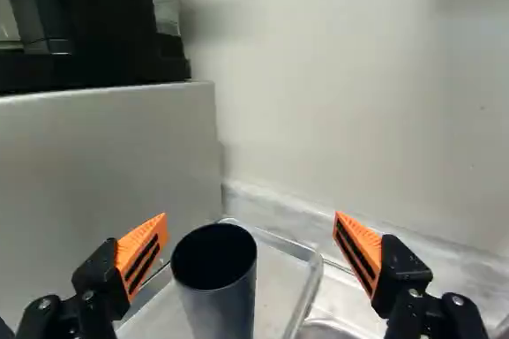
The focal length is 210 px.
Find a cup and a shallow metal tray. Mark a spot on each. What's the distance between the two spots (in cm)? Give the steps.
Cup: pixel (215, 307), depth ≈ 19.4 cm
Shallow metal tray: pixel (280, 281), depth ≈ 37.6 cm
Difference across the image ≈ 11.4 cm
Depth difference = 37.6 − 19.4 = 18.2 cm
Distance = √(difference across the image² + depth difference²) = √(11.4² + 18.2²) = 21.5 cm
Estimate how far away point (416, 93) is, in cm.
28.8
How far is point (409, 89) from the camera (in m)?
0.291
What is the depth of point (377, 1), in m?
0.276
